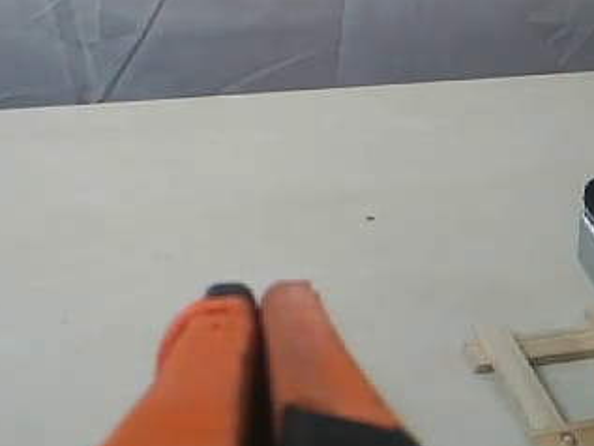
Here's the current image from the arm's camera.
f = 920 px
Next, the distance between point [418, 388] and point [282, 96].
A: 9.8cm
B: 5.2cm
C: 35.4cm
D: 18.6cm

C

the depth at point [443, 173]?
A: 328.7cm
B: 703.5cm
C: 71.8cm
D: 153.6cm

C

For this image, determine the depth of point [30, 237].
A: 59.9cm
B: 34.2cm

A

What's the camera depth reading for point [480, 370]?
A: 29.5cm
B: 98.8cm
C: 54.0cm

C

By what amount is point [282, 96] deeper than point [186, 409]?
A: 150.7cm
B: 71.7cm
C: 218.4cm
D: 104.0cm

B

